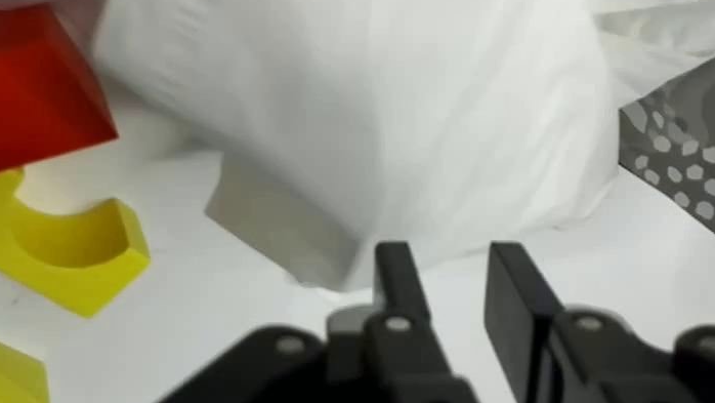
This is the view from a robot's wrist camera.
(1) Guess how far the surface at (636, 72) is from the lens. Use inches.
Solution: It's roughly 8.9 in from the lens.
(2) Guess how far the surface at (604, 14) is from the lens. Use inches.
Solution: It's roughly 8.7 in from the lens.
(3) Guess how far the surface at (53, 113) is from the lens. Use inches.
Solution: It's roughly 7.3 in from the lens.
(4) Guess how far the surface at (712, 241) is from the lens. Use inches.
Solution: It's roughly 16.4 in from the lens.
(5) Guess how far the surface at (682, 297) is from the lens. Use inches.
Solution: It's roughly 17.2 in from the lens.
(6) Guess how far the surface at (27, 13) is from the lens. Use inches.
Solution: It's roughly 7.5 in from the lens.
